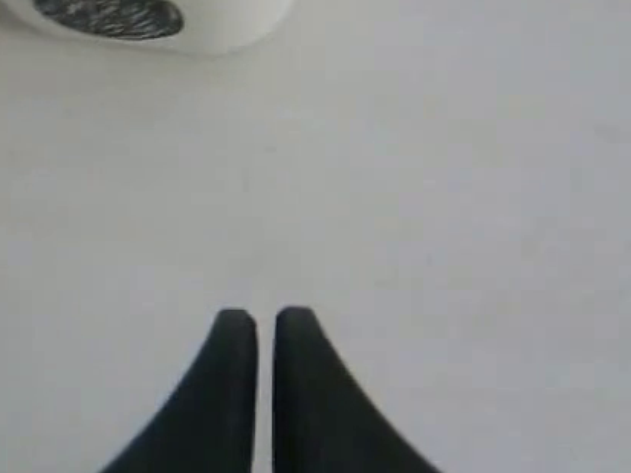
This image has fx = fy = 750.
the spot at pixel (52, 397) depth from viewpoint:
0.346 m
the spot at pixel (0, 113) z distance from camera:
0.367 m
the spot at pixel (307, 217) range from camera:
0.370 m
